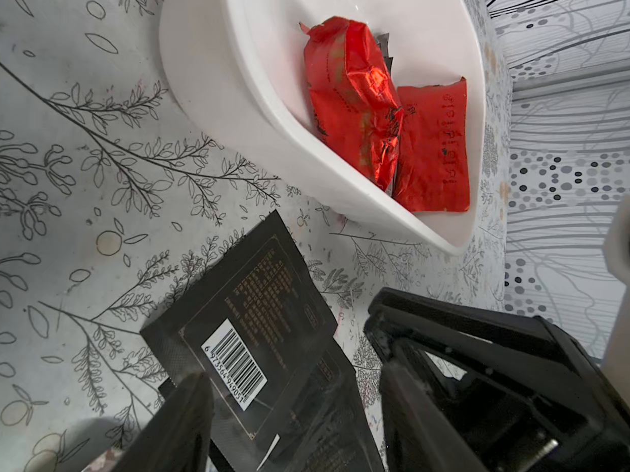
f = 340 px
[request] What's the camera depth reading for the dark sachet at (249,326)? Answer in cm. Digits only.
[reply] 16.4
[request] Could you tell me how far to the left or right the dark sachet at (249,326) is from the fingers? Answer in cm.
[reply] left: 1.9
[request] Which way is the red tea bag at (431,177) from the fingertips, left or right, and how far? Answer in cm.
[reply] right: 11.0
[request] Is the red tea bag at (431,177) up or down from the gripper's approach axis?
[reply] down
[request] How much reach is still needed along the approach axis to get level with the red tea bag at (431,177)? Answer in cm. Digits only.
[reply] 17.9
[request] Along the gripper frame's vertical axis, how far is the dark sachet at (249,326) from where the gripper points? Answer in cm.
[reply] down: 4.1
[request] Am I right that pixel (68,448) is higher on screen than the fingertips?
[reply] no
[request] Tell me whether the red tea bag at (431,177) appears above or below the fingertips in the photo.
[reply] above
